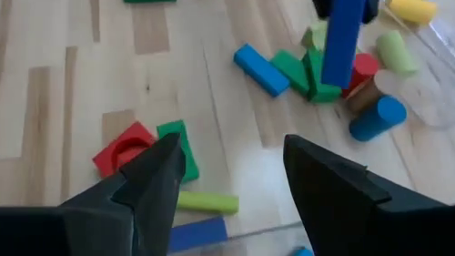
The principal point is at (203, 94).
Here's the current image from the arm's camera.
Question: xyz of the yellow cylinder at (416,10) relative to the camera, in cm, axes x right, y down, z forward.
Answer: (28.9, -11.7, 40.2)

